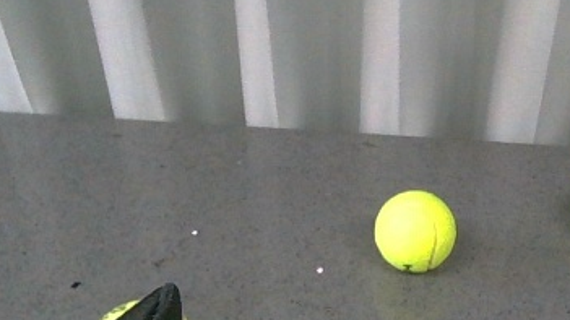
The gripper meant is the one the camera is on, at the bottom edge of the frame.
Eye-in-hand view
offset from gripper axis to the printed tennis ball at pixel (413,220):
Right 16 mm, then down 218 mm.
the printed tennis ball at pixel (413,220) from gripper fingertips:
415 mm.
